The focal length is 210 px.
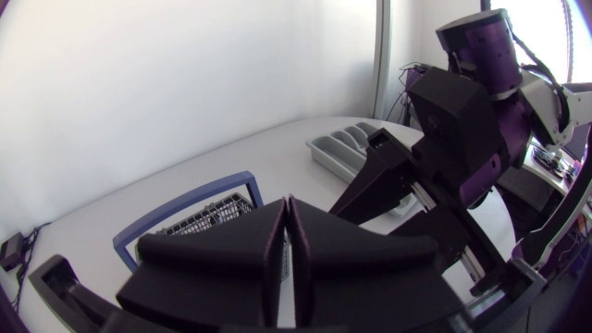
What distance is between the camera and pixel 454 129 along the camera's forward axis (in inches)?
3.08

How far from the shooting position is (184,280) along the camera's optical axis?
3.5cm

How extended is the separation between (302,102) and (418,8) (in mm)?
1698

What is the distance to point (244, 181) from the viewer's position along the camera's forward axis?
0.26 metres

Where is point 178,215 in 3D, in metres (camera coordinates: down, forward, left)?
(0.163, 0.464, 0.277)

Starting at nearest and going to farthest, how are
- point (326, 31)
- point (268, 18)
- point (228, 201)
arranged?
point (228, 201)
point (268, 18)
point (326, 31)

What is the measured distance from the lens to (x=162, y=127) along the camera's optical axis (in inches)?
23.35

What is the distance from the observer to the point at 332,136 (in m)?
0.69

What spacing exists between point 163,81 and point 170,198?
351mm

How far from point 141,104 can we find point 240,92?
350 mm

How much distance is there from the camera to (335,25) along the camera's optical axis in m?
0.86

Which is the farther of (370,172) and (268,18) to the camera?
(268,18)

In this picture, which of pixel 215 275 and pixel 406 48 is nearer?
pixel 215 275

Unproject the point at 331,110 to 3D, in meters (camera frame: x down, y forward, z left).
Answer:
(-0.216, 1.091, -0.238)

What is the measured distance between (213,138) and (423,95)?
2.385 ft

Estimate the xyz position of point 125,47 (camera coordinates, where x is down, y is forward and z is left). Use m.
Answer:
(-0.296, 0.413, 0.464)

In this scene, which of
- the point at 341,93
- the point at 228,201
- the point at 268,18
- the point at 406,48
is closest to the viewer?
the point at 228,201

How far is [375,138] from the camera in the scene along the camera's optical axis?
7.12 inches

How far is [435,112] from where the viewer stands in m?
0.09

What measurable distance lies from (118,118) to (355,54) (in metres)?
1.13

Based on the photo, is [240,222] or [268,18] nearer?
[240,222]

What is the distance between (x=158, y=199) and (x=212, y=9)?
603 millimetres

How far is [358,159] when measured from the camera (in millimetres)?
582
